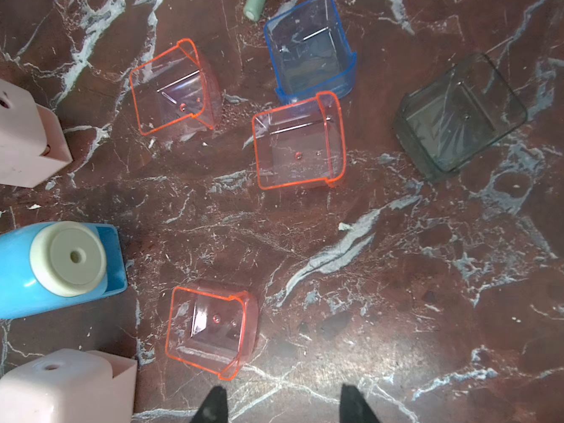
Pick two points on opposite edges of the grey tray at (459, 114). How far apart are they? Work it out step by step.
Actual size ≈ 5.6 cm
Opposite edges: (433, 81), (481, 151)
Size in the image = √((481 - 433)² + (151 - 81)²) = 85 px
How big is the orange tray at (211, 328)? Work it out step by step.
Actual size ≈ 6.2 cm
Opposite edges: (207, 371), (215, 293)
Size in the image = √((215 - 207)² + (371 - 293)²) = 78 px
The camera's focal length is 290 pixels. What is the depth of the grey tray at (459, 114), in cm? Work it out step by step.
Distance = focal length · actual size / size in the image = 290 · 5.6 / 85 = 19.1 cm
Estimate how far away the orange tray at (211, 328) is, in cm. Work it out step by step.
Distance = focal length · actual size / size in the image = 290 · 6.2 / 78 = 23.1 cm
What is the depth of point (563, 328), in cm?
18.2
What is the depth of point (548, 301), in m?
0.18
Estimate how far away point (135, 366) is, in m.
0.25
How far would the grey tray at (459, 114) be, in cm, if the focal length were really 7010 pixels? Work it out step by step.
Distance = focal length · actual size / size in the image = 7010 · 5.6 / 85 = 461.8 cm
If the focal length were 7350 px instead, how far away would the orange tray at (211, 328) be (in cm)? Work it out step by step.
Distance = focal length · actual size / size in the image = 7350 · 6.2 / 78 = 584.2 cm
